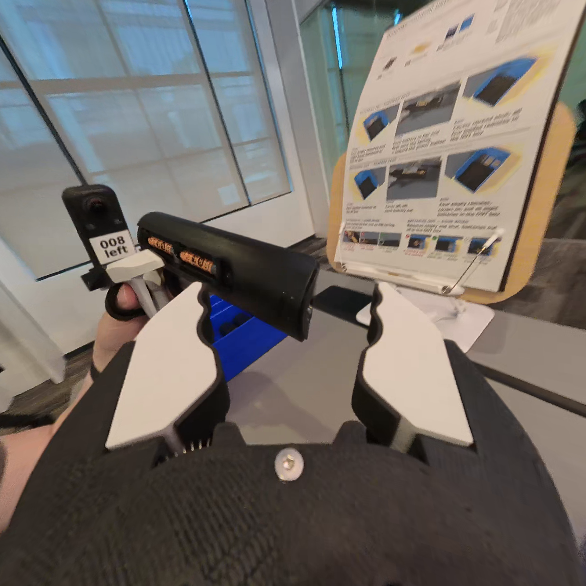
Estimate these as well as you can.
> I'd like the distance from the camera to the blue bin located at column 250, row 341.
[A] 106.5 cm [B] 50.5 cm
B
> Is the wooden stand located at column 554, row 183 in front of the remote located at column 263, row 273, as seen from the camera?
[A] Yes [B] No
B
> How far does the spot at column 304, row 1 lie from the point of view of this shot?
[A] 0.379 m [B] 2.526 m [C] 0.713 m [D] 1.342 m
B
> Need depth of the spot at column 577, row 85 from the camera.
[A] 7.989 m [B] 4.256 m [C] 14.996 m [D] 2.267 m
B
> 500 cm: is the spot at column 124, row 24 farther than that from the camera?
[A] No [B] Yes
A
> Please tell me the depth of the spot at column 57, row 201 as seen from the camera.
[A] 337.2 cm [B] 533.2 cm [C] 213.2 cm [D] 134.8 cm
C
